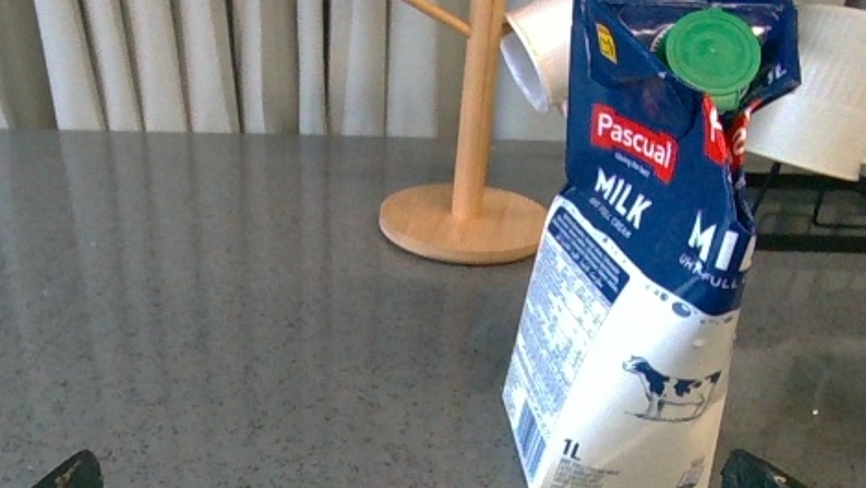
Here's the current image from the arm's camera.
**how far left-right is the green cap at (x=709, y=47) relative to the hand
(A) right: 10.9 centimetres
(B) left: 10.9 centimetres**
(A) right: 10.9 centimetres

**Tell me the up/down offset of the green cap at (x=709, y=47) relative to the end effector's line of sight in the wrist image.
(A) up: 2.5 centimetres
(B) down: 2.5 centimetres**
(A) up: 2.5 centimetres

